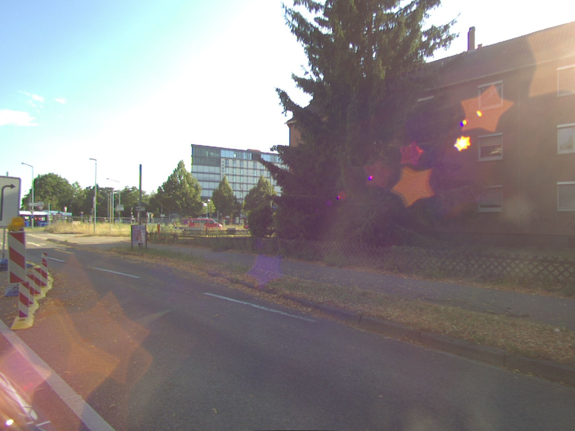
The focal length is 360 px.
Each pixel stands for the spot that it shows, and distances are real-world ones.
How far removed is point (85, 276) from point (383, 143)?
43.8 feet

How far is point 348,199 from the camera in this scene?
47.6 feet

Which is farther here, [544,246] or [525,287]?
[544,246]

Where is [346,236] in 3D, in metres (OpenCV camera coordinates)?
(2.18, 0.75, 13.08)

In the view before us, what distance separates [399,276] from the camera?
9.37 metres

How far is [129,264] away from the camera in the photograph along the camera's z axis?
13098mm

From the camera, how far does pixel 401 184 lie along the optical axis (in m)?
14.4

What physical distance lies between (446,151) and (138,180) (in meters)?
13.4

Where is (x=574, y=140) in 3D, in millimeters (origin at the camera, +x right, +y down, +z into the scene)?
(16547, -4233, 20177)

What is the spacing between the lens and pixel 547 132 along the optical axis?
17.4 meters

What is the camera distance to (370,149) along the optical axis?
1514cm

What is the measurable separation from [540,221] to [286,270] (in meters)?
14.4

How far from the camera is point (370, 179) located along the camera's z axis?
12262mm

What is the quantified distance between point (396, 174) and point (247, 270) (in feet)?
26.5

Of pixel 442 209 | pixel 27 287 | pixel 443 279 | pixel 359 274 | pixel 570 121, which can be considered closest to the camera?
pixel 27 287

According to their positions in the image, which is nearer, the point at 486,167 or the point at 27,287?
the point at 27,287

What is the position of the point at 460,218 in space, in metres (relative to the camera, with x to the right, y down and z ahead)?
(7.27, 0.11, 14.86)

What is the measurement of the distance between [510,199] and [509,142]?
293 centimetres

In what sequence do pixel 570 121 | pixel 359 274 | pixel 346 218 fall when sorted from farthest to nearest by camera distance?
pixel 570 121 > pixel 346 218 > pixel 359 274

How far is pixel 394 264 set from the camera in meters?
9.86

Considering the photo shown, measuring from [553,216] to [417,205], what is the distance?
8433 millimetres

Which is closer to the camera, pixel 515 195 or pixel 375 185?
pixel 375 185

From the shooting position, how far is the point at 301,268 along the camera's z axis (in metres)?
11.2
